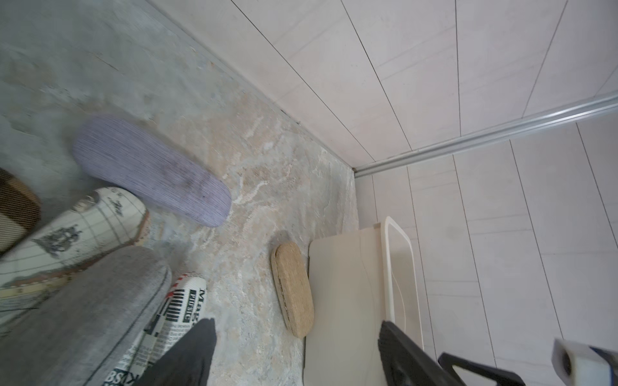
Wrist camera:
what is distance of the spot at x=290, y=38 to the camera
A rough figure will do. 35 cm
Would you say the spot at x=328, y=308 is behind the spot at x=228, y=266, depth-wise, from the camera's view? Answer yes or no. Yes
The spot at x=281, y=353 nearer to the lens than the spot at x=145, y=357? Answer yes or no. No
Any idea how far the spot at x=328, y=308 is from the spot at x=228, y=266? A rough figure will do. 21 cm
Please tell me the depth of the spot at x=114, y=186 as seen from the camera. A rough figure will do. 20 cm
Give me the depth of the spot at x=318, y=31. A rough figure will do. 34 cm
